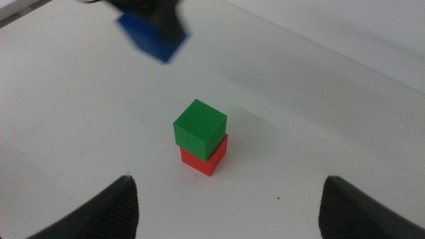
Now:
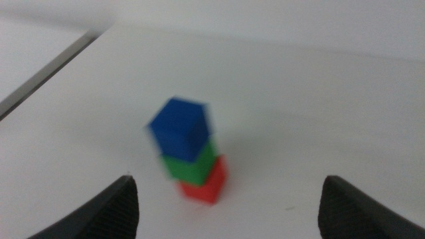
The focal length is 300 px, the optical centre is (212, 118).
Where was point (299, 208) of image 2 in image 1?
[286, 198]
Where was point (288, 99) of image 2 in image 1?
[301, 93]
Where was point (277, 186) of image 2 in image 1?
[272, 174]
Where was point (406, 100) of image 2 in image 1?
[406, 125]
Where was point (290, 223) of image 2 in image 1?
[275, 210]
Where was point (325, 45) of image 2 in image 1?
[349, 49]
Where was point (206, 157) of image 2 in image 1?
[219, 135]
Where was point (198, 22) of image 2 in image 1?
out of view
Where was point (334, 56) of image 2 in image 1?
[354, 62]
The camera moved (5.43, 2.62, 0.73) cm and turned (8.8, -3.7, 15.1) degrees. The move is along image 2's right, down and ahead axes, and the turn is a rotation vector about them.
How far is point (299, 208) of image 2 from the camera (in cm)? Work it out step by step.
Same point in image 1: (286, 198)
Lens distortion: small
Corrected for the turn = (286, 198) rotated by (-8.8, 3.7, -15.1) degrees = (337, 225)
Disparity in x = 337 − 299 = 38 px
Pixels from centre = 337 − 212 = 125 px
Depth = (focal length × move right − pixels from centre × move ahead) ÷ disparity = (300 × 5.43 − 125 × 0.73) ÷ 38 = (1629 − 91.25) ÷ 38 = 1537.75 ÷ 38 = 40.5 cm
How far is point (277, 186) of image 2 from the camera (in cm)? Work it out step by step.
Same point in image 1: (272, 174)
Lens distortion: small
Corrected for the turn = (272, 174) rotated by (-8.8, 3.7, -15.1) degrees = (314, 203)
Disparity in x = 314 − 277 = 37 px
Pixels from centre = 314 − 212 = 102 px
Depth = (focal length × move right − pixels from centre × move ahead) ÷ disparity = (300 × 5.43 − 102 × 0.73) ÷ 37 = (1629 − 74.46) ÷ 37 = 1554.54 ÷ 37 = 42.0 cm
